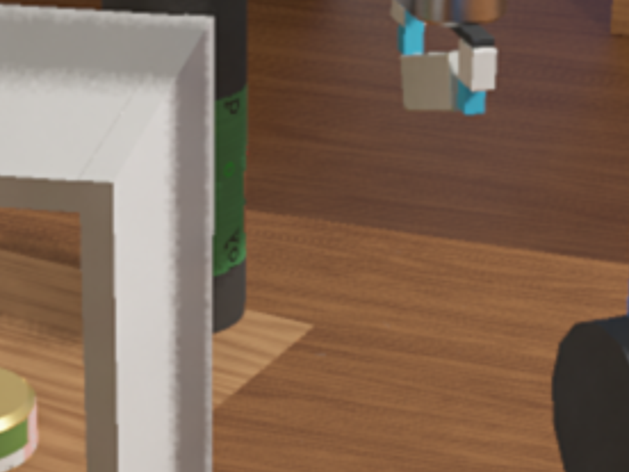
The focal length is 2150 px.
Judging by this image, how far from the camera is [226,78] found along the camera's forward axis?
1.291 meters

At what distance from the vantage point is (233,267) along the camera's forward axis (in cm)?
134.7

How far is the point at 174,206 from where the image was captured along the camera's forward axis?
38.11 inches

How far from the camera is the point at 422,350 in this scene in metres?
1.337

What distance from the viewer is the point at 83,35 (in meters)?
1.003
